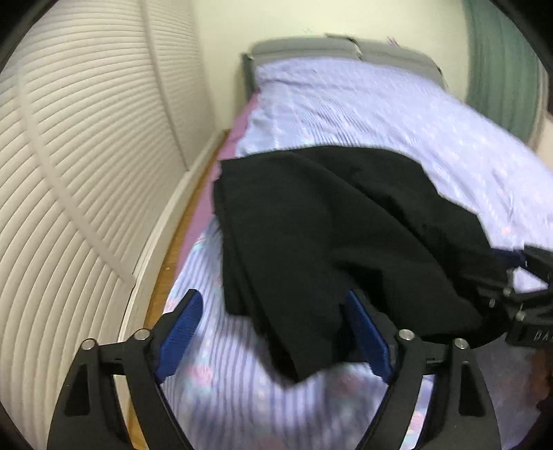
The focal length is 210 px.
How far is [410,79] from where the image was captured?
98.6 cm

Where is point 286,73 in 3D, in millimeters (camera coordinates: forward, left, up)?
(965, -68, 935)

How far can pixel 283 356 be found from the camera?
10.6 cm

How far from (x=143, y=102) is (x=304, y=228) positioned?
42.98 inches

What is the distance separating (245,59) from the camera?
1.243m

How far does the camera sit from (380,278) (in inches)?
4.57

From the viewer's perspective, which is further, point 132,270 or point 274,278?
point 132,270

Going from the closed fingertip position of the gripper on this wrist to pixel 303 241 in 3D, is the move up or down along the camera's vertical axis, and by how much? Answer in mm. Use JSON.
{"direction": "up", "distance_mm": 31}

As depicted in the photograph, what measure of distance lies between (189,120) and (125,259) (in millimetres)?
1061

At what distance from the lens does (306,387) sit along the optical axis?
0.098m

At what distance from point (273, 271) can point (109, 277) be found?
714 mm

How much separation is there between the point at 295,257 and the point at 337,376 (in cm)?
7.7

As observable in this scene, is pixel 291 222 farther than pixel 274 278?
Yes

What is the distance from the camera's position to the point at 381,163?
0.661 feet

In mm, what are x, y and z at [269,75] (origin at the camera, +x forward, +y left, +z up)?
(987, 34, 936)

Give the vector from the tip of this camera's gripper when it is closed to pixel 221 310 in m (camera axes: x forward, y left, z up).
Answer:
(0.010, 0.037, -0.018)

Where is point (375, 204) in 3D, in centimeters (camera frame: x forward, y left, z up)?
(14.3, -7.4, 2.3)

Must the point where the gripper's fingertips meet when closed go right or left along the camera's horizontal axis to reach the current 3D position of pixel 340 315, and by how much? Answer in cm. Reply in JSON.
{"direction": "right", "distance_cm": 3.6}

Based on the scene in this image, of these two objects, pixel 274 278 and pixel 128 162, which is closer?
pixel 274 278

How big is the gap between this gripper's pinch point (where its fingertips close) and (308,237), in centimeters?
4.0

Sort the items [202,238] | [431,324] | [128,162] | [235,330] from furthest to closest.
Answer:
[128,162], [202,238], [235,330], [431,324]

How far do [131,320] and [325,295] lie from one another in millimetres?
790

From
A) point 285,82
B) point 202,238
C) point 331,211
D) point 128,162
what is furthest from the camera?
point 285,82

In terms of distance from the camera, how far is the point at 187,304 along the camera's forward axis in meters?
0.093

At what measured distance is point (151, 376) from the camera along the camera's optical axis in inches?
1.83

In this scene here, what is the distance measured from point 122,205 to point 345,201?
0.826 meters

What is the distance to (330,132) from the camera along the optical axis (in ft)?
1.084
